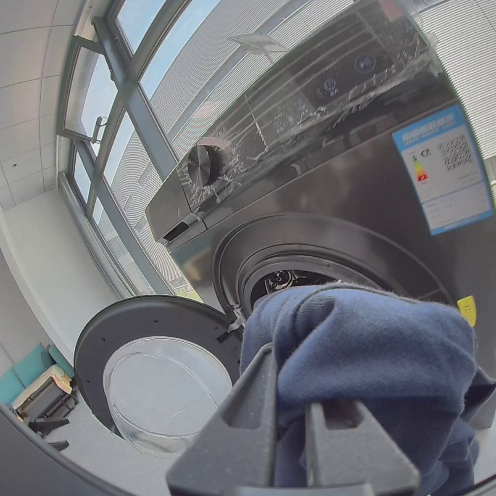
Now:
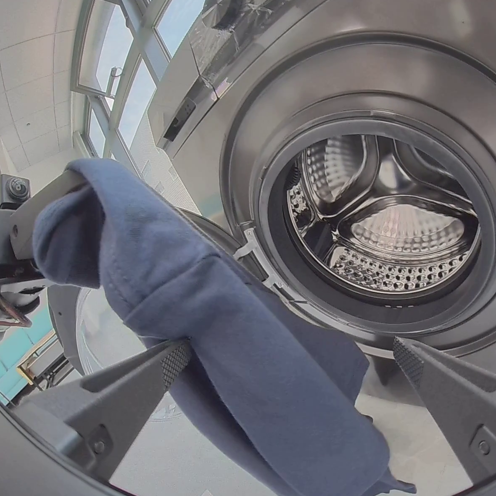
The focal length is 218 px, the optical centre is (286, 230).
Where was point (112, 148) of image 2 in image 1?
[97, 191]
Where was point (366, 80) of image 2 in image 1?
[311, 239]
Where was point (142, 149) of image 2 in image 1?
[127, 196]
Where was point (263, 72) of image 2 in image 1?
[240, 221]
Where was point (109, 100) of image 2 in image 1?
[95, 145]
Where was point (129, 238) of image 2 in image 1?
moved
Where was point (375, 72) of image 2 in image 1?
[317, 235]
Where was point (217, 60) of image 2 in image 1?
[205, 205]
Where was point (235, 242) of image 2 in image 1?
[226, 319]
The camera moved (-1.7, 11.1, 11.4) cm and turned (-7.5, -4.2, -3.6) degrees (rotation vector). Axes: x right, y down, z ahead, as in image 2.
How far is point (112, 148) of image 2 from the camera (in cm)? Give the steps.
Same point in image 1: (97, 191)
Lens distortion: too large to triangulate
Depth ≈ 213.2 cm
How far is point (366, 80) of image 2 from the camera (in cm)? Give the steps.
Same point in image 1: (311, 239)
Lens distortion: too large to triangulate
Depth ≈ 16.3 cm
